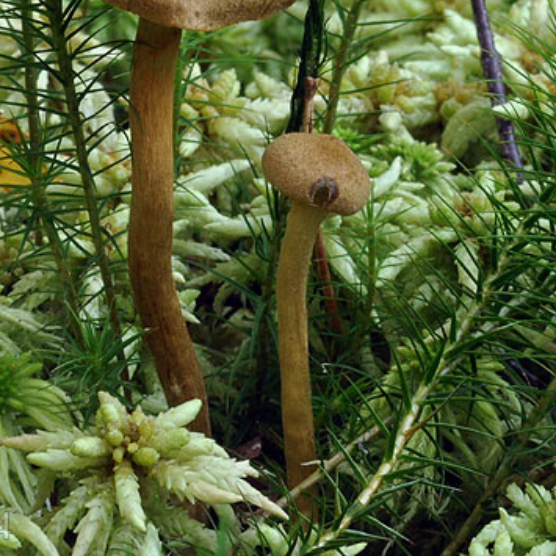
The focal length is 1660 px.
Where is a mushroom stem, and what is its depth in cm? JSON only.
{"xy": [160, 218], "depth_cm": 22.6}
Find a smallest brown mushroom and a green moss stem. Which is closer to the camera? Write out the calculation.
Smallest brown mushroom: at (312, 204), depth ~ 20.9 cm
Green moss stem: at (80, 151), depth ~ 23.5 cm
Comparison: 20.9 < 23.5
Answer: smallest brown mushroom
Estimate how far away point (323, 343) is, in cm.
25.5
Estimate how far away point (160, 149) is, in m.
0.223
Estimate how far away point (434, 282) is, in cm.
25.8
